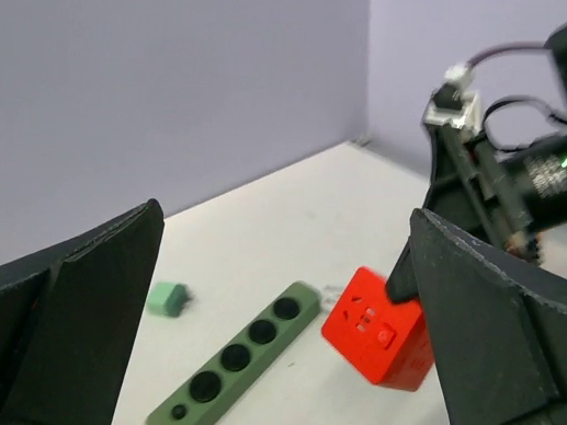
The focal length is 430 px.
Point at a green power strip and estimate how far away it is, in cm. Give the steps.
Pixel: (212, 391)
Edges: (222, 348), (253, 381)
Size in pixels = √((253 − 222)² + (381 − 348)²) = 45 px
True size ≈ 5.2 cm
Depth = focal length × true size ÷ size in pixels = 430 × 5.2 ÷ 45 = 49.7 cm
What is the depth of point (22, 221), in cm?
62.4
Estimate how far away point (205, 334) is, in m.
0.56
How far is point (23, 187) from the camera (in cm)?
60.8
